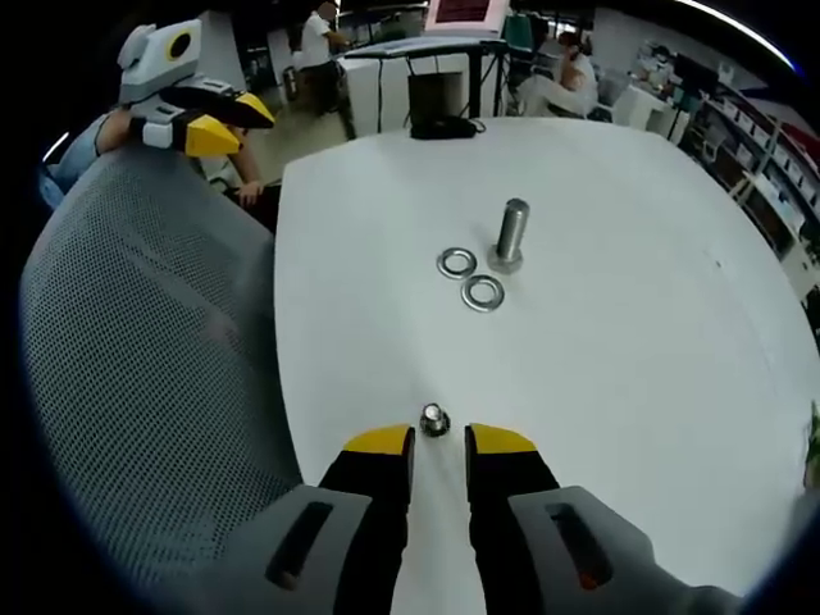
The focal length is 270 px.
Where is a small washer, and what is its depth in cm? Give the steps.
Position in the image: (479, 281)
Edge pixels: (461, 293), (504, 293)
Apparent size = 504 - 461 = 43 px
Real size ≈ 3.7 cm
Distance = focal length · real size / apparent size = 270 · 3.7 / 43 = 23.2 cm
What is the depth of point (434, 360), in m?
0.201
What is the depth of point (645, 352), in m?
0.189
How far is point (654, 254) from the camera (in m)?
0.253
